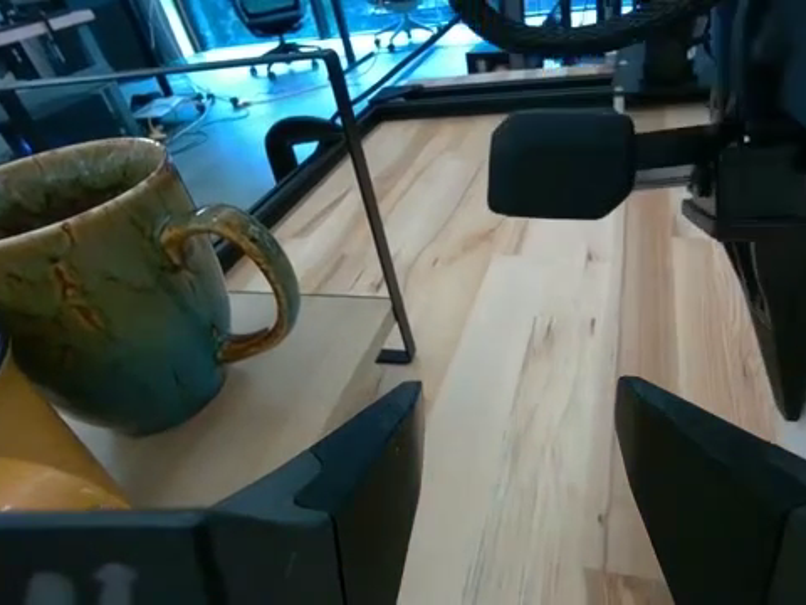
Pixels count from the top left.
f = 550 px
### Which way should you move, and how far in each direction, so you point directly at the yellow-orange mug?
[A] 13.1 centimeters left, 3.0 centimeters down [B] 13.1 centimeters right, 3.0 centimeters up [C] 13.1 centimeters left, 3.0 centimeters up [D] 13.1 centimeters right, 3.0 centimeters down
[A]

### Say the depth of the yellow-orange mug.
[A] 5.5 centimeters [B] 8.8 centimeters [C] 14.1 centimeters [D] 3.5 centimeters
[C]

